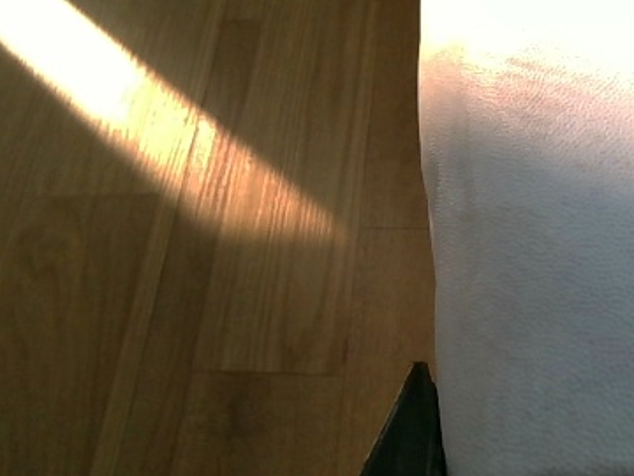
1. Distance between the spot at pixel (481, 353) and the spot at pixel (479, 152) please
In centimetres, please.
About 2.5 centimetres
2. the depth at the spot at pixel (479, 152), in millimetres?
About 84 millimetres
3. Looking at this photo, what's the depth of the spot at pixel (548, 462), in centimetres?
About 6.6 centimetres
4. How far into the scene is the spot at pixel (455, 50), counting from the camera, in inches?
About 3.7 inches
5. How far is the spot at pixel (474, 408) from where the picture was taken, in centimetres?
About 7.2 centimetres
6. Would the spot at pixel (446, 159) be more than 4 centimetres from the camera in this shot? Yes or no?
Yes
